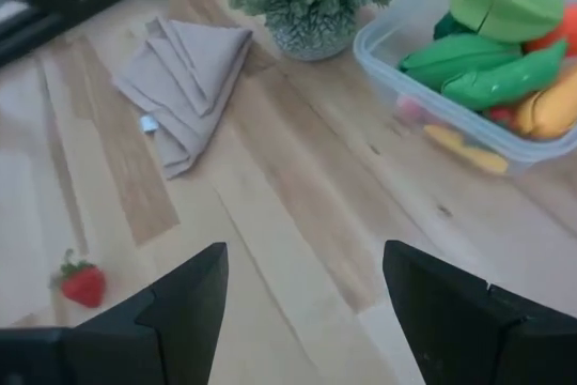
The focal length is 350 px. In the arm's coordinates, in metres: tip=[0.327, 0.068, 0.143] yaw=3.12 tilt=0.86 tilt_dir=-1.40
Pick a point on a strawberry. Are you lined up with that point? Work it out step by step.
Strawberry: at (82, 283)
Where the gripper would land, going straight down: (337, 322)
Offset right in the image ≈ -0.204 m
Offset up in the image ≈ 0.032 m
Image right, in the arm's axes = (cos(yaw), sin(yaw)) = (cos(3.12), sin(3.12)) = (-1.000, 0.022)
Image up, in the arm's axes = (-sin(yaw), cos(yaw)) = (-0.022, -1.000)
Move = offset right × image right + offset up × image up = -0.204 × (-1.000, 0.022) + 0.032 × (-0.022, -1.000) = (0.203, -0.036) m
Target = tip + move = (0.327, 0.068) + (0.203, -0.036) = (0.530, 0.032) m
Distance to move = √(0.203² + (-0.036)²) = 0.206 m
Lined up (within 0.02 m)? 0.206 ≥ 0.02, so no
